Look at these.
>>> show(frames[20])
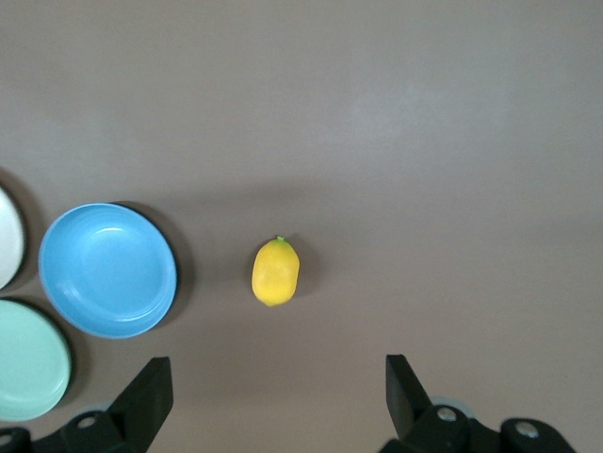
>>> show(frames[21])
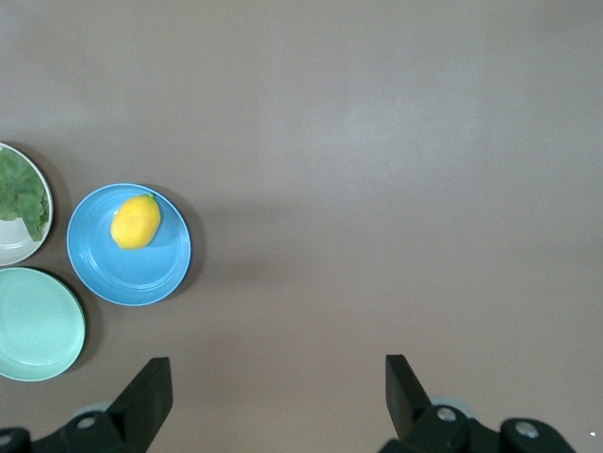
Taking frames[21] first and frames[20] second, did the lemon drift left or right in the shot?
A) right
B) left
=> A) right
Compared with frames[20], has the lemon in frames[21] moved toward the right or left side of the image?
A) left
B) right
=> A) left
